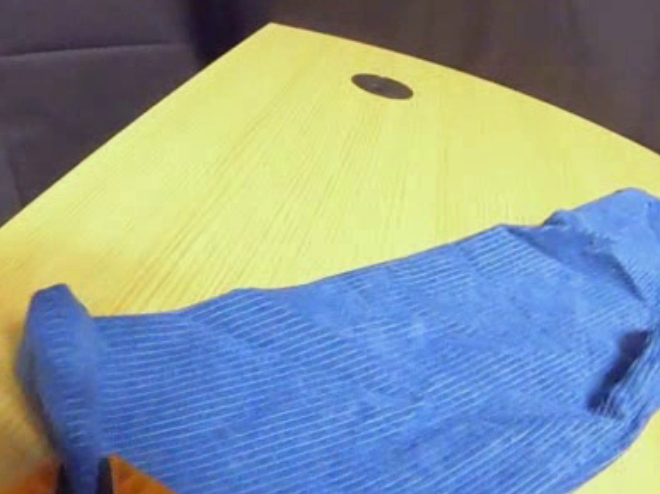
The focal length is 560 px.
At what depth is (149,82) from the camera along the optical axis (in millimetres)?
625

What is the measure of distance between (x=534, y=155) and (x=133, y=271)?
0.37m

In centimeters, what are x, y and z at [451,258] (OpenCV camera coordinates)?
(6.2, 0.5, 27.2)

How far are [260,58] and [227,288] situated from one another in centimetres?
32.5

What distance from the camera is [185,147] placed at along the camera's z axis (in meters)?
0.31

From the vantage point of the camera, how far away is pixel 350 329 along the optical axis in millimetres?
213

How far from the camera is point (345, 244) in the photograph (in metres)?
0.27

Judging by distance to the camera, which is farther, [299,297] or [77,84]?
[77,84]

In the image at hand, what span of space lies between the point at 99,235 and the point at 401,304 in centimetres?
13.8

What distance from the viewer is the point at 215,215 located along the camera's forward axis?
0.858ft

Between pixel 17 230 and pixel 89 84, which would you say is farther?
pixel 89 84

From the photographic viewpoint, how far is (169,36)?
1.938 feet

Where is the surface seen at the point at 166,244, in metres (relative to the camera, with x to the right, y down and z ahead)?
(-0.072, -0.001, 0.235)

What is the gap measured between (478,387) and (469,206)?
6.39 inches

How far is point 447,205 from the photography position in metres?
0.33

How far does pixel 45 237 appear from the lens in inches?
8.55

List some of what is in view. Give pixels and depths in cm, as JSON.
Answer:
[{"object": "light wooden table", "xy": [251, 169], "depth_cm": 30.5}]

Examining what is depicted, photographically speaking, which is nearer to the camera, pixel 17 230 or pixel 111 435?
pixel 111 435
